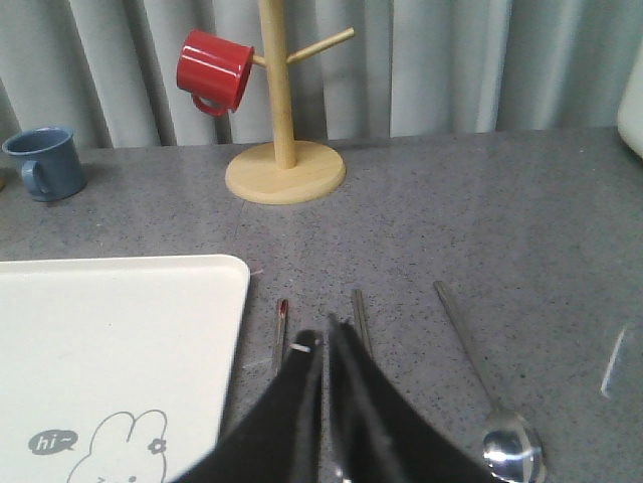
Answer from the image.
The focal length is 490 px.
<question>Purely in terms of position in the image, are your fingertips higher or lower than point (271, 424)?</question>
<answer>The fingertips are higher in the image.</answer>
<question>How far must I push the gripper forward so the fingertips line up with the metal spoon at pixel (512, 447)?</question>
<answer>I'd say 14.6 cm.</answer>
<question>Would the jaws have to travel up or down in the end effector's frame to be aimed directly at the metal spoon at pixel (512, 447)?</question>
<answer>Go down.</answer>
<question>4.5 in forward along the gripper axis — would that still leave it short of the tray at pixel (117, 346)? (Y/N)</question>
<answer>Y</answer>
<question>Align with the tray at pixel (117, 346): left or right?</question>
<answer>The answer is left.</answer>
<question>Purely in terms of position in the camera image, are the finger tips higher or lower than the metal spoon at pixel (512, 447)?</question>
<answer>In the camera image, the finger tips appear higher than the metal spoon at pixel (512, 447).</answer>
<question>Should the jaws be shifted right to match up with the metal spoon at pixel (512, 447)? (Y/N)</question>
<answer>Y</answer>
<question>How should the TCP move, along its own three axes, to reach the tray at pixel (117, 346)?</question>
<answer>It's 16.5 cm left, 15.4 cm down and 23.9 cm forward in the gripper's frame.</answer>
